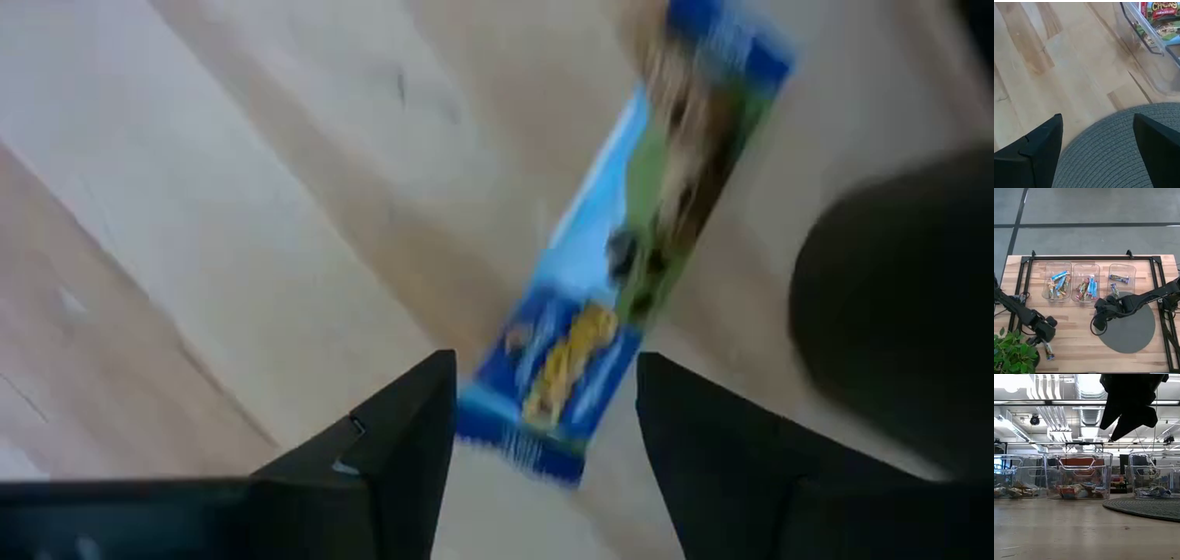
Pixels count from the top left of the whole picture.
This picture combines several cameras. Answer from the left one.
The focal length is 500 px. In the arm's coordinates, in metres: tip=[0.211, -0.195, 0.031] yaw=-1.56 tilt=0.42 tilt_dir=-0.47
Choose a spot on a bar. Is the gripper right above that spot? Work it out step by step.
Bar: at (618, 272)
Spot straight below the gripper: (531, 365)
Gap right in the picture ≈ 0.021 m
Gap up in the picture ≈ 0.023 m
Picture right, in the arm's axes = (cos(yaw), sin(yaw)) = (cos(-1.56), sin(-1.56)) = (0.011, -1.000)
Picture up, in the arm's axes = (-sin(yaw), cos(yaw)) = (1.000, 0.011)
Move = gap right × picture right + gap up × picture up = 0.021 × (0.011, -1.000) + 0.023 × (1.000, 0.011) = (0.023, -0.021) m
Goal = tip + move = (0.211, -0.195) + (0.023, -0.021) = (0.234, -0.216) m
Length of the move = √(0.023² + (-0.021)²) = 0.031 m
Lined up (within 0.02 m)? 0.031 ≥ 0.02, so no
